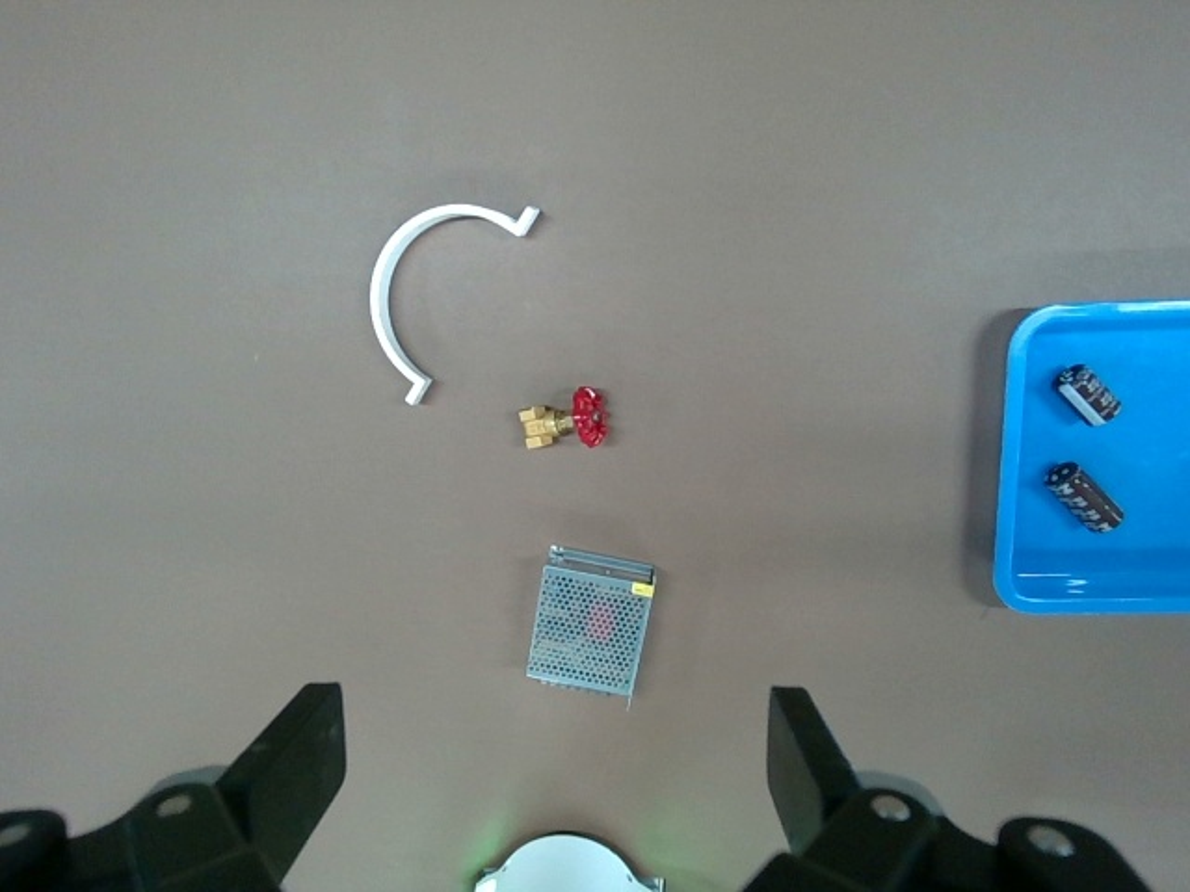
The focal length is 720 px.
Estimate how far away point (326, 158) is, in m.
0.619
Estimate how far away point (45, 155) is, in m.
0.634
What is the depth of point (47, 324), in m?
0.663
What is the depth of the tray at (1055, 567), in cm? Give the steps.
Real span ≈ 26.2 cm
Edge pixels: (1091, 305), (1091, 612)
Span in pixels = 612 - 305 = 307 px
Distance = focal length * real span / span in pixels = 720 * 26.2 / 307 = 61.4 cm
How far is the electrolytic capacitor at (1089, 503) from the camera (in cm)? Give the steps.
Real span ≈ 7.0 cm
Edge pixels: (1054, 466), (1113, 528)
Span in pixels = sqrt((1113 - 1054)^2 + (528 - 466)^2) = 86 px
Distance = focal length * real span / span in pixels = 720 * 7.0 / 86 = 58.6 cm
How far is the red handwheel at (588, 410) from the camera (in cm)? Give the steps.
Real span ≈ 5.0 cm
Edge pixels: (583, 387), (596, 445)
Span in pixels = sqrt((596 - 583)^2 + (445 - 387)^2) = 59 px
Distance = focal length * real span / span in pixels = 720 * 5.0 / 59 = 61.0 cm
